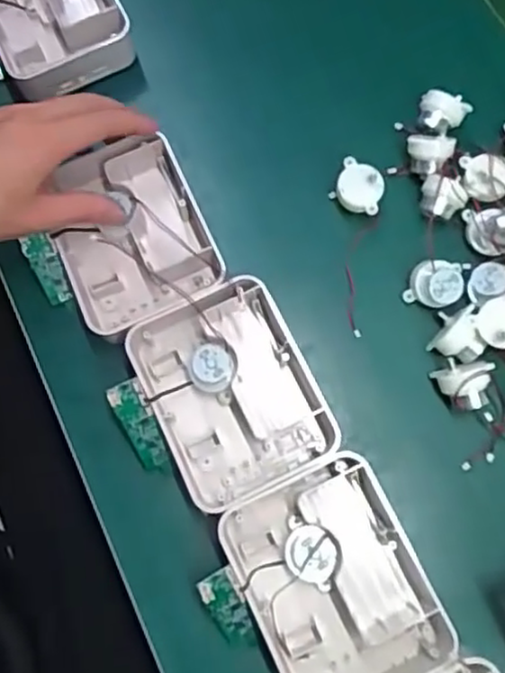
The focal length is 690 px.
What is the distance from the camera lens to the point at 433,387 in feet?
1.557

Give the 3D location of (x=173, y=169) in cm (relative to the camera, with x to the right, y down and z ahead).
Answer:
(-5.7, -12.1, 48.9)

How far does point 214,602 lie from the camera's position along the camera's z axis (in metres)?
0.408

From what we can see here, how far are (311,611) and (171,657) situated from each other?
0.314 feet

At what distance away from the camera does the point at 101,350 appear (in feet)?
1.576

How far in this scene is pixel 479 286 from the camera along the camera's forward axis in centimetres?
46.4

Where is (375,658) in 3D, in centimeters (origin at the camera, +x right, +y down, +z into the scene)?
(7.3, 19.1, 43.2)

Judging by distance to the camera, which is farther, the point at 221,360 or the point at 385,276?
the point at 385,276

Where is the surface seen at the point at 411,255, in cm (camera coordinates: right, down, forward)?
(11.3, -5.8, 48.8)

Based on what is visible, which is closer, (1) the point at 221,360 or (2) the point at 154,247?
(1) the point at 221,360

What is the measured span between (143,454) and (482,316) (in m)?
0.236

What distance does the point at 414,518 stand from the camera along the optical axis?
46.6 cm

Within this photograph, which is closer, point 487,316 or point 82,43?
point 487,316

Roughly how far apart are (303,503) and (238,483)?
0.147ft

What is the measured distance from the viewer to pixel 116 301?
0.480 meters

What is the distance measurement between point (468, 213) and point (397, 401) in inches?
5.60

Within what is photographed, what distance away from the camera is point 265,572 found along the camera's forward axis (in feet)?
1.411

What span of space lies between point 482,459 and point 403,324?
10.2cm

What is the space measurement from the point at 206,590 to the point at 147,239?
238mm

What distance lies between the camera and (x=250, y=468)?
0.459 m

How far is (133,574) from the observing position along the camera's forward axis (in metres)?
0.462
